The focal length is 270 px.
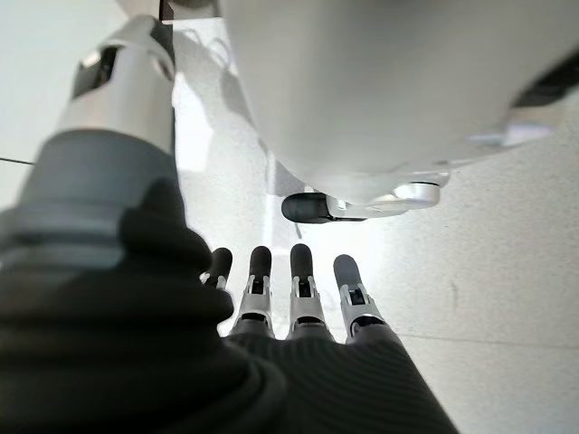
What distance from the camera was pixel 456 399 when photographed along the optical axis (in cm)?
52.5

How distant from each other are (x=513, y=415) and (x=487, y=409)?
5.4cm

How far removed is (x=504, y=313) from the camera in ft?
1.662

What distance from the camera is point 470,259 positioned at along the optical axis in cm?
51.5

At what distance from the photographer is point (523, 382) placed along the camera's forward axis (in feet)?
1.647

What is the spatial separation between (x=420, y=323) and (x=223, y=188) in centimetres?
49.8

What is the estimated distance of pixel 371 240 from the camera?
54.8 centimetres

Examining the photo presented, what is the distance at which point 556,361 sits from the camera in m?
0.490

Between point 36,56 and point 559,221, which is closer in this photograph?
point 36,56

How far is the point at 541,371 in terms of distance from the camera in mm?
496

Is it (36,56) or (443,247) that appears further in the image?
(443,247)

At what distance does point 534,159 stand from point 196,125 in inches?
26.84

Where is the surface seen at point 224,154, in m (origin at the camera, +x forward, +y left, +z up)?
(0.600, 0.092, 0.149)

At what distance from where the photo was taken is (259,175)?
0.590 meters

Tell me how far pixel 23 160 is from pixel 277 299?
48.8 centimetres

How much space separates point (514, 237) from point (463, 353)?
24.5 centimetres

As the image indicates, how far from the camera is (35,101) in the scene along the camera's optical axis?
1.074 ft

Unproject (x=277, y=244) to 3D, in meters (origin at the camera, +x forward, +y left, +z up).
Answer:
(0.587, -0.026, -0.054)

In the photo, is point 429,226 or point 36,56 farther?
point 429,226

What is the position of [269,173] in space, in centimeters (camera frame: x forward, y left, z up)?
(58.6, -0.8, 10.4)

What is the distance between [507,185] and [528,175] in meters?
0.042
